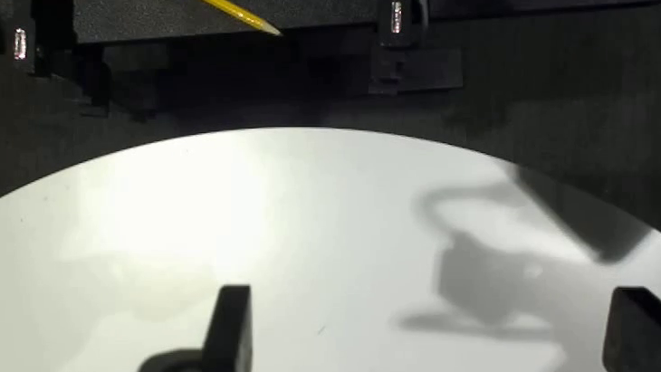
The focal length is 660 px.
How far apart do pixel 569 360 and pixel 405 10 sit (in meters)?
0.276

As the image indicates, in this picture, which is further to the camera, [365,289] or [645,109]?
[645,109]

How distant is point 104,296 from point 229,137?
6.09 inches

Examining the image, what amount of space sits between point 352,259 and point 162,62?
3.052 ft

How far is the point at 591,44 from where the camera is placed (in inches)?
50.55

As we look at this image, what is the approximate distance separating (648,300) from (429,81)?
1.126 m

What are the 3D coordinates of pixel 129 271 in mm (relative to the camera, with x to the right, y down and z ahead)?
(-153, 66, 498)

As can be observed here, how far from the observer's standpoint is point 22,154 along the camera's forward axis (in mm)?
1301

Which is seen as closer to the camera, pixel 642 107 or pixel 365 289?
pixel 365 289

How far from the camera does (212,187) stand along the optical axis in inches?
19.54

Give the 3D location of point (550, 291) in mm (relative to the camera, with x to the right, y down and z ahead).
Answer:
(160, 77, 486)

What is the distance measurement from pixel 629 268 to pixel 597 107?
87.2 cm

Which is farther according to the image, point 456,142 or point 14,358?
point 456,142

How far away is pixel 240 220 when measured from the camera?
49.5 cm

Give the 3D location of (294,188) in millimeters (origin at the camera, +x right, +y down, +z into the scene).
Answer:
(-27, 2, 494)

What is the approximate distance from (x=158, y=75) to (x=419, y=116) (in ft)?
1.687

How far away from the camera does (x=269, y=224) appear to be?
0.494 m

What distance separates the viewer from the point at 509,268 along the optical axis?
488 mm

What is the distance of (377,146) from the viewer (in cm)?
49.2

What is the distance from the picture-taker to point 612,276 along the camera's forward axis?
1.590 ft

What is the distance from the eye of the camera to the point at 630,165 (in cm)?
127.7
